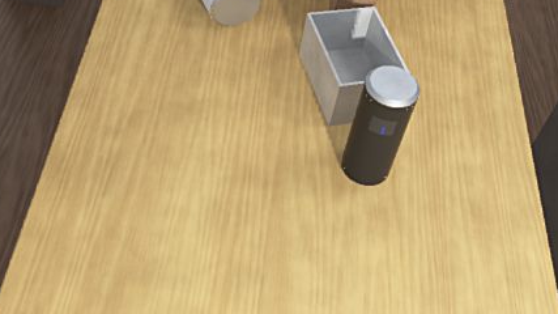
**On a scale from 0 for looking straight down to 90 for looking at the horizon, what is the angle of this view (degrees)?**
Around 38 degrees

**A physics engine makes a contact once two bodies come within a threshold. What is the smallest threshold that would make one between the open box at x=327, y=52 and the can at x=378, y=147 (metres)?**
Around 0.037 m

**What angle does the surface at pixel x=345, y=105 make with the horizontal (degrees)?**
Around 90 degrees

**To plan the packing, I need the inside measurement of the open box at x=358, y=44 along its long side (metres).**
Around 0.109 m

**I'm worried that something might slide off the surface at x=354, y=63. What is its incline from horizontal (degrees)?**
Around 0 degrees

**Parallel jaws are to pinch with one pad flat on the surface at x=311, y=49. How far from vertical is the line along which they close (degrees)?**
Around 90 degrees

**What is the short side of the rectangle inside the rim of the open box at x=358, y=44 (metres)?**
Around 0.078 m

